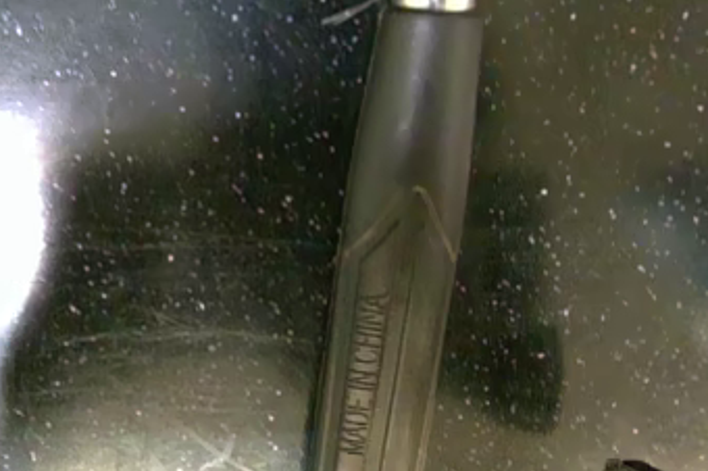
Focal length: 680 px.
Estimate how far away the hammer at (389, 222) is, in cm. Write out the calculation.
Physical size ≈ 1.6 cm
Endpoints: (342, 216), (461, 232)
Apparent size = √((461 - 342)² + (232 - 216)²) = 120 px
Distance = focal length × physical size / apparent size = 680 × 1.6 / 120 = 9.1 cm
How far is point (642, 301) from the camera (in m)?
0.10
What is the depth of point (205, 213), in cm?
10.0
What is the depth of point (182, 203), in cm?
9.9
